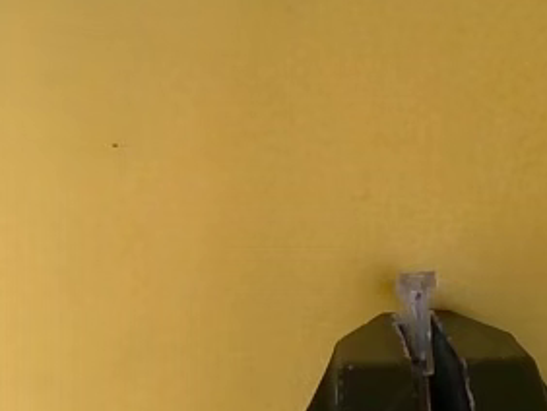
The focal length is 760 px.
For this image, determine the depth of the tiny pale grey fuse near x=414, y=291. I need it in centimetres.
Approximately 9.6 centimetres.
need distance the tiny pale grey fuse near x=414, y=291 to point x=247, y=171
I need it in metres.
Approximately 0.033 metres.
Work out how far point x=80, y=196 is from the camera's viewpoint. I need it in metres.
Approximately 0.139 metres.
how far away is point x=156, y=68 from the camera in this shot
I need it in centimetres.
Approximately 13.0 centimetres.
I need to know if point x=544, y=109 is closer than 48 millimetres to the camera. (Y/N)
N.
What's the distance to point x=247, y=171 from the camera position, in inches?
Approximately 4.5 inches.
